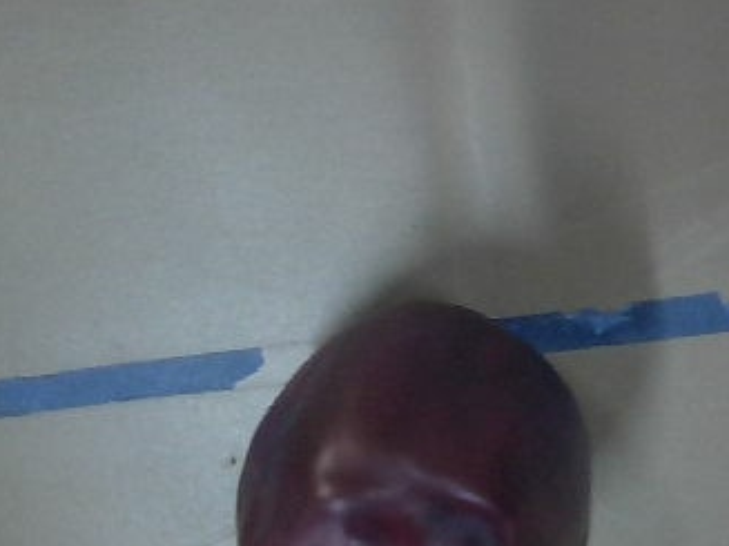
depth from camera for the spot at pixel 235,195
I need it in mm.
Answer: 246 millimeters.
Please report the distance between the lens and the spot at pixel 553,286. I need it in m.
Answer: Somewhere near 0.237 meters.
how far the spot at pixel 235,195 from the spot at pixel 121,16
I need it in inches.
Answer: Just about 1.8 inches.
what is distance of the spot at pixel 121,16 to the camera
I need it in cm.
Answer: 24.0 centimeters.
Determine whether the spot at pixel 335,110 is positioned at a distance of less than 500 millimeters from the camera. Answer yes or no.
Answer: Yes.
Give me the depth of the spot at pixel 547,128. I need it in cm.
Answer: Its depth is about 22.8 centimeters.
